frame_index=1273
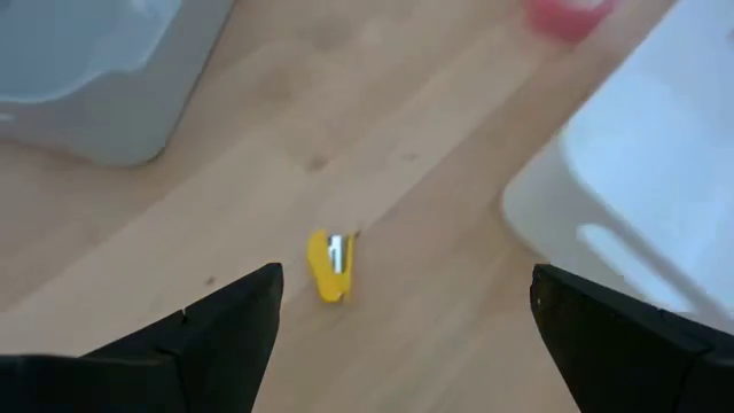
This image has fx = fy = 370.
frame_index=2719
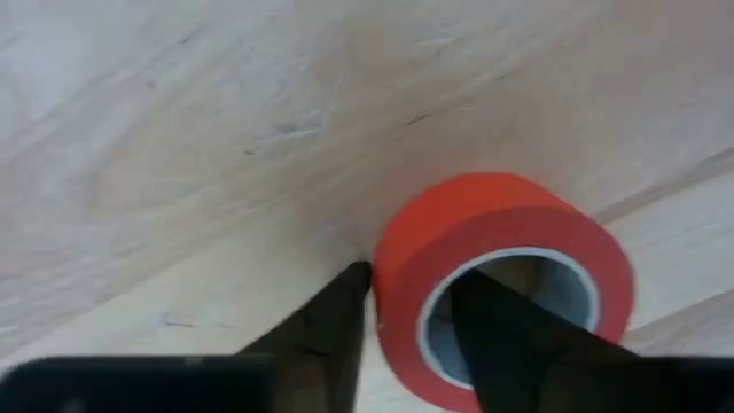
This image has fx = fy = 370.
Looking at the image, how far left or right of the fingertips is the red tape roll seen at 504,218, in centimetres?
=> 1.5 centimetres to the right
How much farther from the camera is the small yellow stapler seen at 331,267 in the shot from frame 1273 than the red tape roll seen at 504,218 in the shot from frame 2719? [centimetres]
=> 12.7 centimetres
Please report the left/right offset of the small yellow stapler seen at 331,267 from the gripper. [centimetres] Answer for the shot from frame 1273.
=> 3.1 centimetres to the left
